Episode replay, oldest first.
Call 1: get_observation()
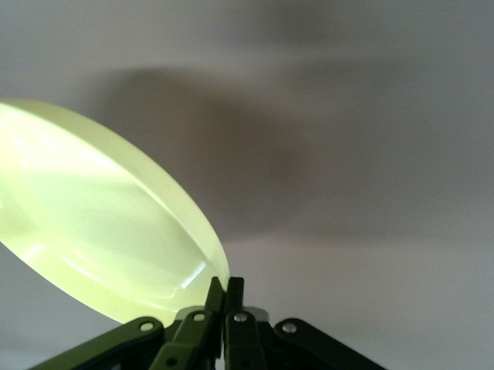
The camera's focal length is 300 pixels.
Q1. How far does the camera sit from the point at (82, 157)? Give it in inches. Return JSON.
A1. {"estimate_in": 5.7}

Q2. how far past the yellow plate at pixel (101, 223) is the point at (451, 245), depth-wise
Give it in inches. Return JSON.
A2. {"estimate_in": 4.5}

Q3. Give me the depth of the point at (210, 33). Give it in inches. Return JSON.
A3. {"estimate_in": 8.4}

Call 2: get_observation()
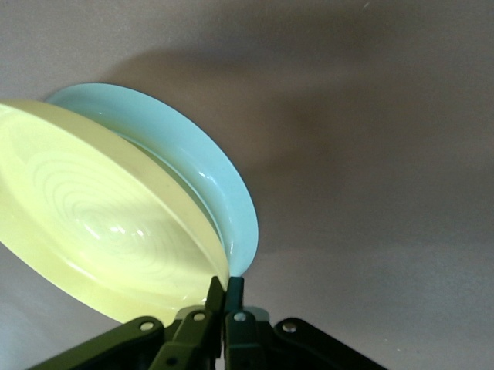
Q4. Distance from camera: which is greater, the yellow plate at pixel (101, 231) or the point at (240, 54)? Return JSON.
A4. {"estimate": "yellow plate at pixel (101, 231)"}

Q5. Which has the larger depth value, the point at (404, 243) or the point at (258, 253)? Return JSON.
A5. {"estimate": "point at (258, 253)"}

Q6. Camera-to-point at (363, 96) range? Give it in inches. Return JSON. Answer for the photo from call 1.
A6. {"estimate_in": 8.8}

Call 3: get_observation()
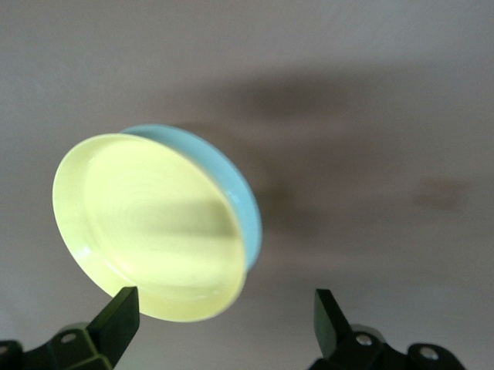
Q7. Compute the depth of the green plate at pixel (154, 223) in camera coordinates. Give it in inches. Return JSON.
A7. {"estimate_in": 10.4}

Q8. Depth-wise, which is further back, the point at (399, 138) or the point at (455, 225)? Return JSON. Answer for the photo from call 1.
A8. {"estimate": "point at (455, 225)"}

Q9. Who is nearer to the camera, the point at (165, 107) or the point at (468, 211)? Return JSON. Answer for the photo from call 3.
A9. {"estimate": "point at (468, 211)"}

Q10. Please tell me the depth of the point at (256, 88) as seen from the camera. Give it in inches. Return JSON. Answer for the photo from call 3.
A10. {"estimate_in": 8.6}

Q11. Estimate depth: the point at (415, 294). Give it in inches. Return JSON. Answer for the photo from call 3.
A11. {"estimate_in": 9.8}

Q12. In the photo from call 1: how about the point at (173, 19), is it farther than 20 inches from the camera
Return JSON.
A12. {"estimate": false}

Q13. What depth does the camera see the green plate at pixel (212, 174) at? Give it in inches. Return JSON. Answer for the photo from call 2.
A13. {"estimate_in": 6.7}

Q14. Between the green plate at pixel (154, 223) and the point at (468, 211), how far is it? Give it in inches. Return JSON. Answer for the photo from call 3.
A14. {"estimate_in": 9.7}

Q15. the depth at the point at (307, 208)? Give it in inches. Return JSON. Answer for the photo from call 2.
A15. {"estimate_in": 6.8}

